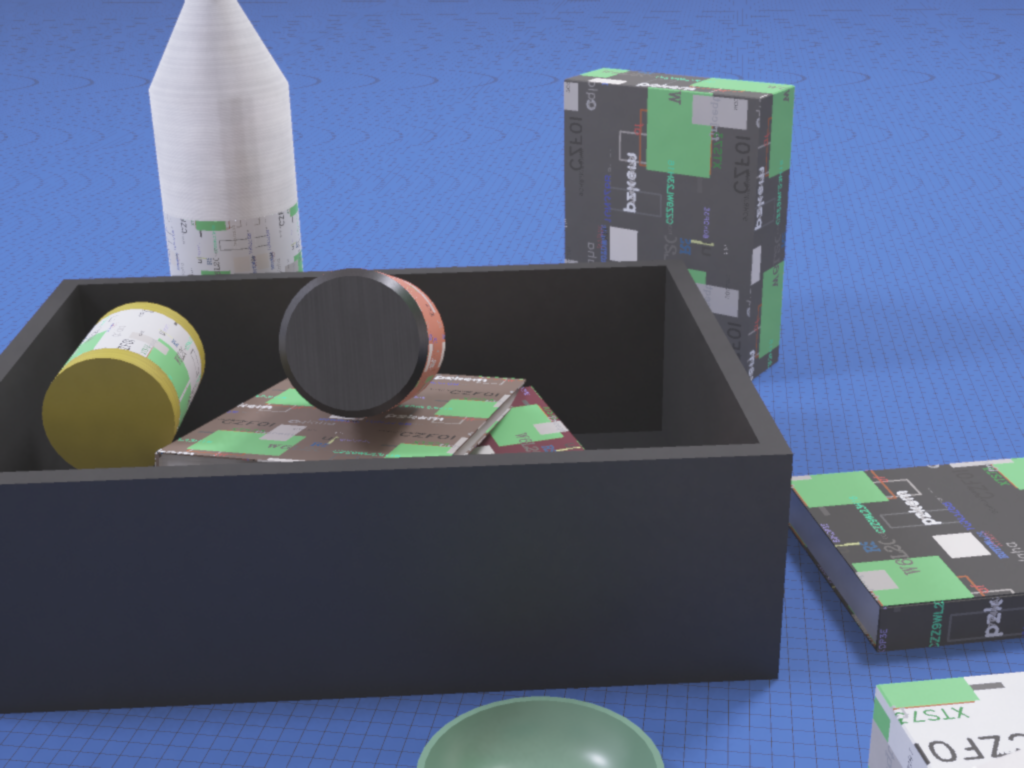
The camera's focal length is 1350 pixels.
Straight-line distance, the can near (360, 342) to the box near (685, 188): 389 mm.
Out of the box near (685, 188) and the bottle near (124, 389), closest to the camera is the bottle.
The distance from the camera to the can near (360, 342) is 661 mm.
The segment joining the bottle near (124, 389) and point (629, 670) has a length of 284 mm.
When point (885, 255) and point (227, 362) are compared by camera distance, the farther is point (885, 255).
